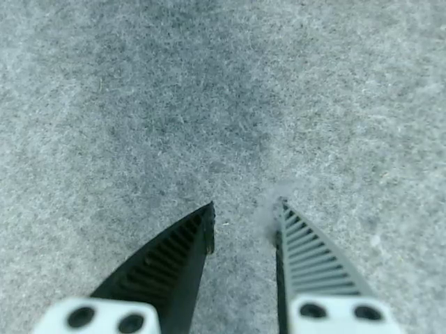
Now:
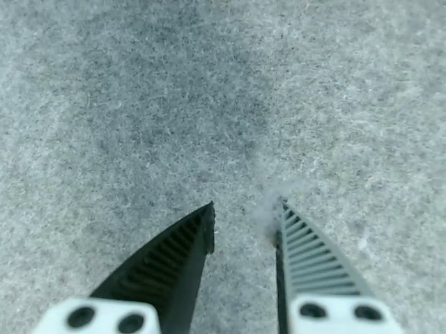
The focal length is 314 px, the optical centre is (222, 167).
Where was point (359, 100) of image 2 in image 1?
[378, 94]
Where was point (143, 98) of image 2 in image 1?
[156, 85]
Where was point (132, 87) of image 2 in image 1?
[146, 73]
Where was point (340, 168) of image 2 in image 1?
[355, 163]
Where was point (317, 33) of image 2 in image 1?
[338, 24]
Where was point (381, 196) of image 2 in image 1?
[396, 193]
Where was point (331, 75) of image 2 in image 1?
[350, 68]
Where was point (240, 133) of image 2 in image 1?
[254, 124]
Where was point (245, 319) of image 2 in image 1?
[253, 312]
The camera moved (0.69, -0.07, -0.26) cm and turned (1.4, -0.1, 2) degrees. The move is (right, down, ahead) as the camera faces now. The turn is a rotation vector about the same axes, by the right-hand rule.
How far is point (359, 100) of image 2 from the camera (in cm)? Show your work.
Match in image 1: (378, 94)
Lens distortion: small
With the camera's turn undone = (378, 94) rotated by (-1.4, 0.1, -2) degrees = (375, 97)
Shift in x = 375 - 359 = 16 px
Pixels from centre = 375 - 222 = 153 px
Depth = (focal length · move right - pixels from centre · move ahead) / shift = (314 · 0.69 - 153 · (-0.26)) / 16 = (216.66 - (-39.78)) / 16 = 256.44 / 16 = 16.0 cm
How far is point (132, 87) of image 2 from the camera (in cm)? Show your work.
Match in image 1: (146, 73)
Lens distortion: small
With the camera's turn undone = (146, 73) rotated by (-1.4, 0.1, -2) degrees = (144, 84)
Shift in x = 144 - 132 = 12 px
Pixels from centre = 144 - 222 = -78 px
Depth = (focal length · move right - pixels from centre · move ahead) / shift = (314 · 0.69 - (-78) · (-0.26)) / 12 = (216.66 - 20.28) / 12 = 196.38 / 12 = 16.4 cm
